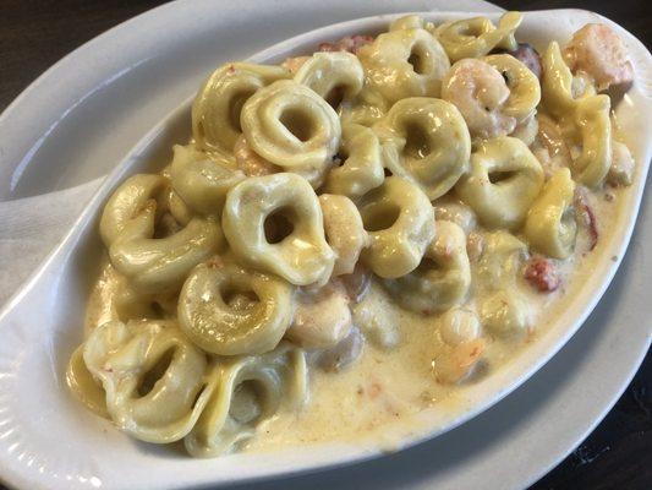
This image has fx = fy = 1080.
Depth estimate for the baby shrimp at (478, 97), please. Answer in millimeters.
336

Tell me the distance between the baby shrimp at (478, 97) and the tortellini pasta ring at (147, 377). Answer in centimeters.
13.3

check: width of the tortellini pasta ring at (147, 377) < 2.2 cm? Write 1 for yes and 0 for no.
0

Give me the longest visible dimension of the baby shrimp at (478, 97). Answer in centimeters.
2.7

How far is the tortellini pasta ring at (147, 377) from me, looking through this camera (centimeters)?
29.8

